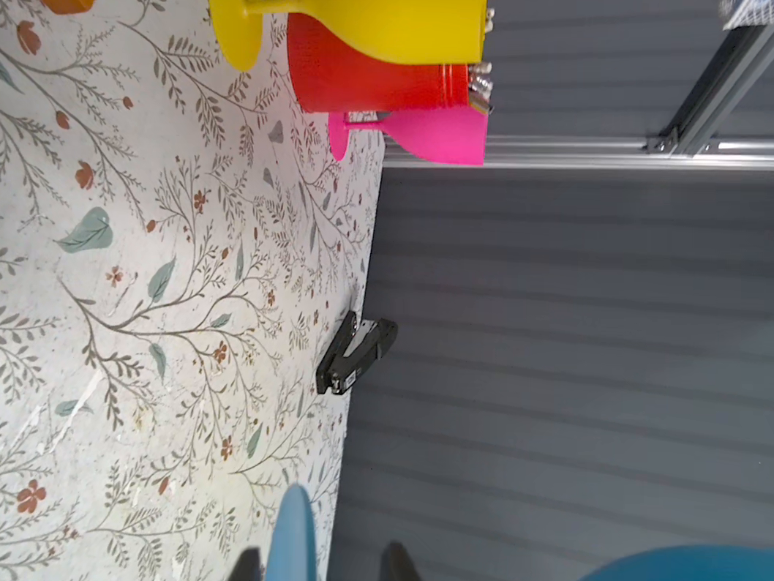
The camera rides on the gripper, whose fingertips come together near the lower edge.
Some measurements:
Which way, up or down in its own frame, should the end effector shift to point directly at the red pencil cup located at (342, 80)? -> up
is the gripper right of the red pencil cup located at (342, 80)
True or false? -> False
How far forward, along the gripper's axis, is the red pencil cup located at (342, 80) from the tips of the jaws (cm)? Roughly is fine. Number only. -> 40
